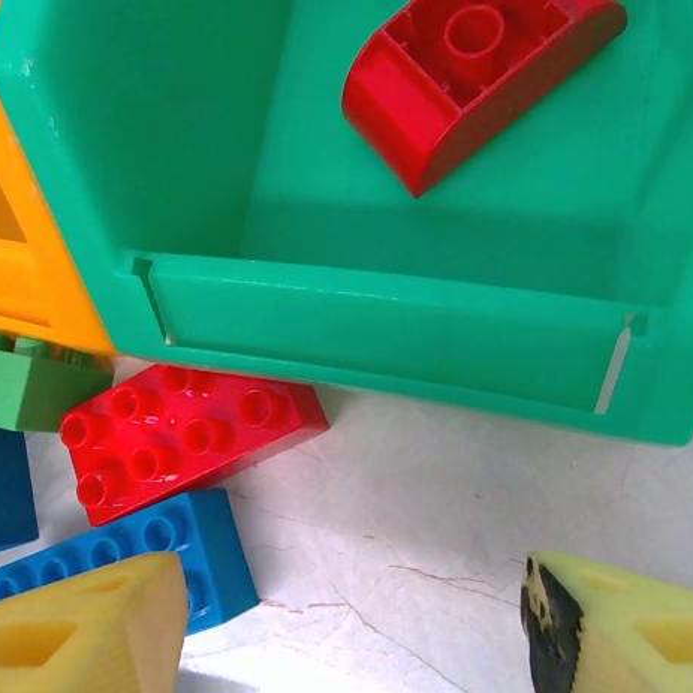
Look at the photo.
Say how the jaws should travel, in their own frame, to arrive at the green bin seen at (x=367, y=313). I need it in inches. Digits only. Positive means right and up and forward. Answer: [0.1, 1.3, 1.4]
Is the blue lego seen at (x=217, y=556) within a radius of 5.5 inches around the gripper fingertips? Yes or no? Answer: yes
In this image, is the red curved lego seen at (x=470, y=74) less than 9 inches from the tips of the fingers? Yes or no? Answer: yes
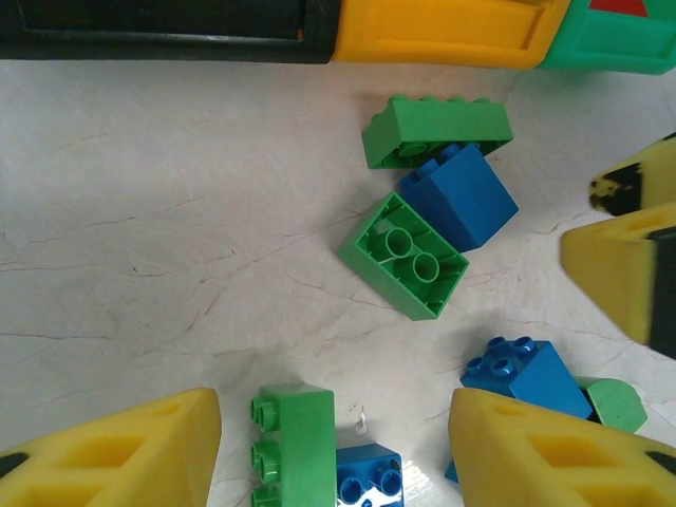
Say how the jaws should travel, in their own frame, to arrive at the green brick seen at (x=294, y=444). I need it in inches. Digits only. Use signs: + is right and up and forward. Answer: [-0.5, -1.6, 1.0]
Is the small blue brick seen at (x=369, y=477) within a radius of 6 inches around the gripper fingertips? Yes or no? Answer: yes
